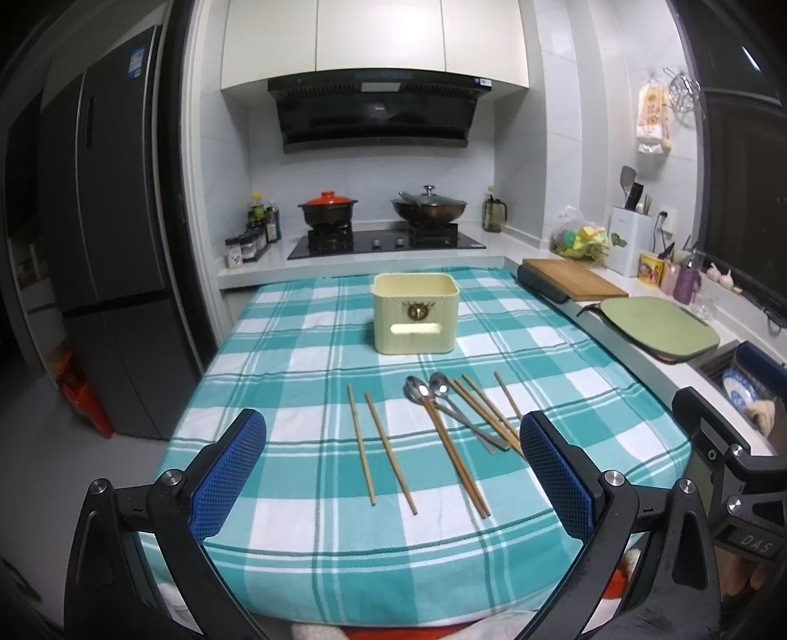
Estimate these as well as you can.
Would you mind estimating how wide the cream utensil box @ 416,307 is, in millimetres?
Approximately 156 millimetres
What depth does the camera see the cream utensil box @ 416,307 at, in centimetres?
Approximately 54.7 centimetres
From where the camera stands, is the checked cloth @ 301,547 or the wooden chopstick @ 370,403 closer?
The checked cloth
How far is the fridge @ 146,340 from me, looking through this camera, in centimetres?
Approximately 91.5 centimetres
